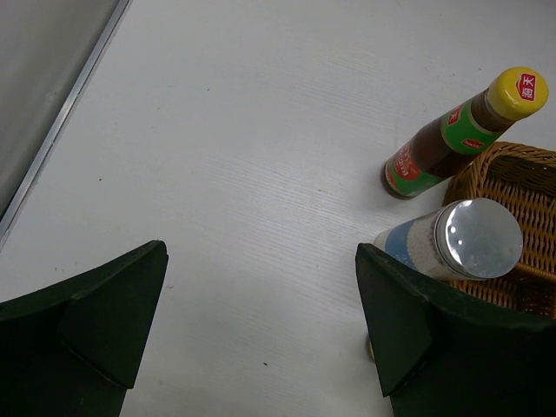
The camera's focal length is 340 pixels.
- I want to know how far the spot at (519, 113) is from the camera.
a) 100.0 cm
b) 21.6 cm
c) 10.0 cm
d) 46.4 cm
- b
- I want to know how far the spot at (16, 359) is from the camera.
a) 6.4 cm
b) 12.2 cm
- a
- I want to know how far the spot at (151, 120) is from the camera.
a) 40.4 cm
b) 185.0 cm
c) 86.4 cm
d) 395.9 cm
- a
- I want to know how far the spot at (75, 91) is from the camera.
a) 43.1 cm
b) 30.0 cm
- a
